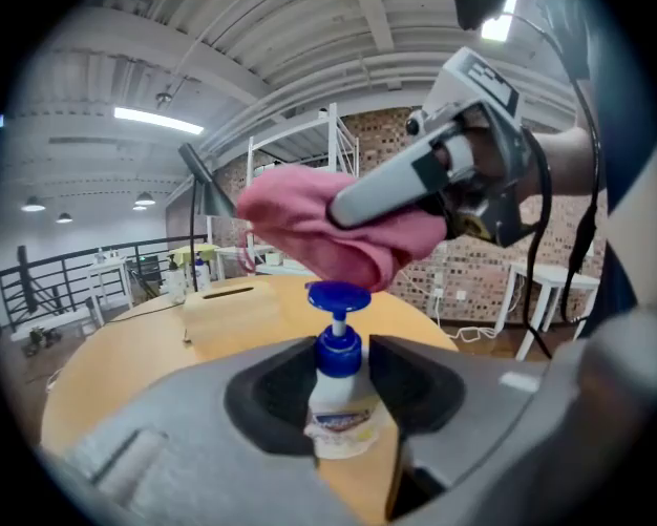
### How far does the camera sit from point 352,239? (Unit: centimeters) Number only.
11.1

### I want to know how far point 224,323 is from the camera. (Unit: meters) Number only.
0.310

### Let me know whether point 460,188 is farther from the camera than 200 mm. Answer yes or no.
No.

